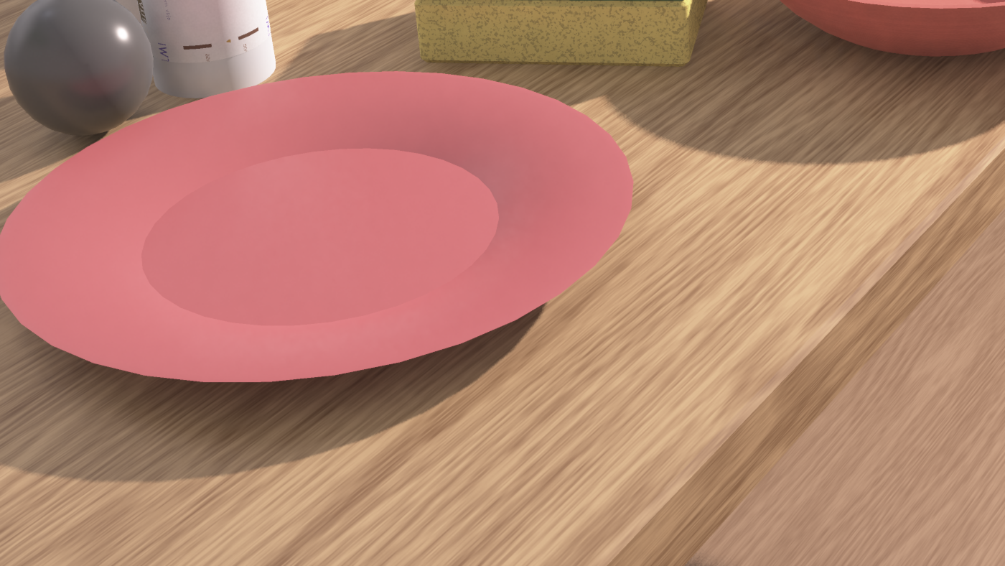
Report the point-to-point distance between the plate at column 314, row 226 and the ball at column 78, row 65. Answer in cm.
Around 11.9 centimeters

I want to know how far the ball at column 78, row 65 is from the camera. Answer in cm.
Around 55.6 centimeters

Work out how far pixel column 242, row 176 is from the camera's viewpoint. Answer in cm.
Around 54.1 centimeters

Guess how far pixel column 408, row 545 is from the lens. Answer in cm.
Around 37.3 centimeters

